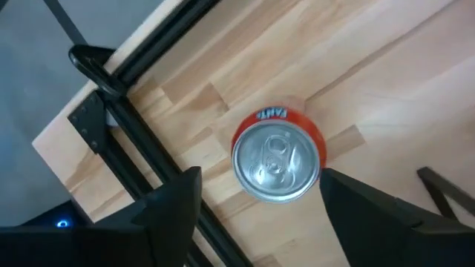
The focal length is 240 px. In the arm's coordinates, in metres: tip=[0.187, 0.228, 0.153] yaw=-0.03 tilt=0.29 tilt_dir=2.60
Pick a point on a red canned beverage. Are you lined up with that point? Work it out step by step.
Red canned beverage: pixel (278, 156)
Spot straight below the gripper: (279, 141)
Error right in the picture ≈ -0.001 m
Error up in the picture ≈ -0.012 m
Picture right, in the arm's axes = (cos(yaw), sin(yaw)) = (cos(-0.03), sin(-0.03)) = (1.000, -0.030)
Picture up, in the arm's axes = (-sin(yaw), cos(yaw)) = (0.030, 1.000)
Move = error right · picture right + error up · picture up = -0.001 · (1.000, -0.030) + (-0.012) · (0.030, 1.000) = (-0.001, -0.012) m
New position = tip + move = (0.187, 0.228) + (-0.001, -0.012) = (0.186, 0.216) m
Distance to move = √((-0.001)² + (-0.012)²) = 0.012 m
Lined up (within 0.02 m)? 0.012 < 0.02, so yes
